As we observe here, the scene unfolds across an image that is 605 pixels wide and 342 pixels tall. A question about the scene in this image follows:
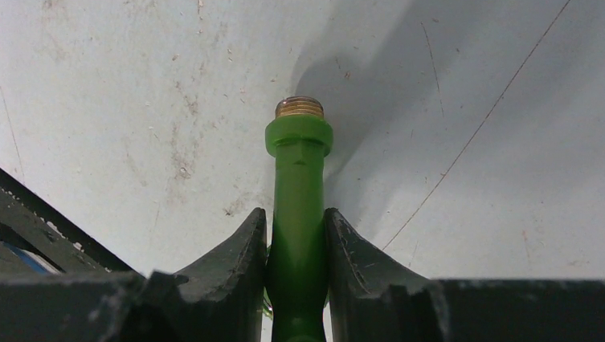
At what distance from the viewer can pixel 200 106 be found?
173mm

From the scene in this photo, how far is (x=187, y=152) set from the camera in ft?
0.613

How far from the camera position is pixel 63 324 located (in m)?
0.031

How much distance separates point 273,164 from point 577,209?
4.90 inches

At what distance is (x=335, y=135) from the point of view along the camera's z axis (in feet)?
0.500

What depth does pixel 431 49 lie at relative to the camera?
127mm

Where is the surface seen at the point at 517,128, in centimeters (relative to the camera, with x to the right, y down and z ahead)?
(7.8, -1.6, 12.6)

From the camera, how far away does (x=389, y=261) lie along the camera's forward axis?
0.295 ft

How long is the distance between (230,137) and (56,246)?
0.202m

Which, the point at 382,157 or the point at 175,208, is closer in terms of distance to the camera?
the point at 382,157

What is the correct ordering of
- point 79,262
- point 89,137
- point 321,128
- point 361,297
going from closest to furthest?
point 361,297 < point 321,128 < point 89,137 < point 79,262

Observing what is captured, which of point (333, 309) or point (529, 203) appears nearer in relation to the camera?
point (333, 309)

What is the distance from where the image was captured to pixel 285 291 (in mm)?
109

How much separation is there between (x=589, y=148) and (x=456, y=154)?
4.2cm

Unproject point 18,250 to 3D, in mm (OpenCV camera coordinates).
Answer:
(-246, 68, 292)

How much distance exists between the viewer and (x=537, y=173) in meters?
0.129

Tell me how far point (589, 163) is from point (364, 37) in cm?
9.2
